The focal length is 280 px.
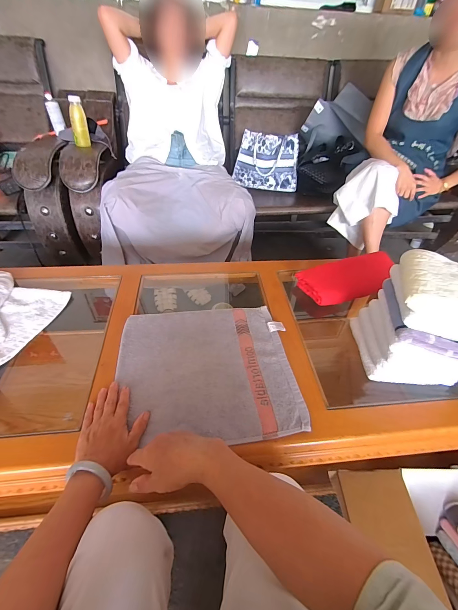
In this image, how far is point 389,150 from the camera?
1110 mm

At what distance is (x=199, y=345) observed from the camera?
2.081 feet

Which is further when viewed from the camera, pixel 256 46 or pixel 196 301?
pixel 256 46

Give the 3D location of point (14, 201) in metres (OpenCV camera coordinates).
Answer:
(-0.925, -0.447, 1.216)

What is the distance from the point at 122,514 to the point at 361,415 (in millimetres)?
432

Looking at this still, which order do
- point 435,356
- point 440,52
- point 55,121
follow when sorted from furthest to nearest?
point 55,121 > point 440,52 > point 435,356

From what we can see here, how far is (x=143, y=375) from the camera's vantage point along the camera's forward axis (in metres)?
0.58

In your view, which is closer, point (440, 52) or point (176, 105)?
point (440, 52)

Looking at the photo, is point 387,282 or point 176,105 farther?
point 176,105

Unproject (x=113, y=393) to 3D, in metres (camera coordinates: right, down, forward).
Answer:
(-0.219, 0.168, 0.536)

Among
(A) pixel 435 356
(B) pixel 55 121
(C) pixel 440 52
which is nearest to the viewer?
(A) pixel 435 356

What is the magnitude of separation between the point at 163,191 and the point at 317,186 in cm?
79.1

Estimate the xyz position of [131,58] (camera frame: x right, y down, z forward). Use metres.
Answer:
(-0.423, -1.073, 1.227)

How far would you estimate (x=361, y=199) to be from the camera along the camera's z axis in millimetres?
1092

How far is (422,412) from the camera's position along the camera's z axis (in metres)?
0.55

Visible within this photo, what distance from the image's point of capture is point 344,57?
5.006 ft

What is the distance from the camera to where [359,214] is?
112.1 cm

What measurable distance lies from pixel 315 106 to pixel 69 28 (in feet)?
3.99

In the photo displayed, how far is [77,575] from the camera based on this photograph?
1.023 ft

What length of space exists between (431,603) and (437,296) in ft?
1.30

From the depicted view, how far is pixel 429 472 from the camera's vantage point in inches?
25.08

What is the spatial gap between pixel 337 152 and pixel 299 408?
1273 millimetres

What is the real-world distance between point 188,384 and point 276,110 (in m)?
1.61
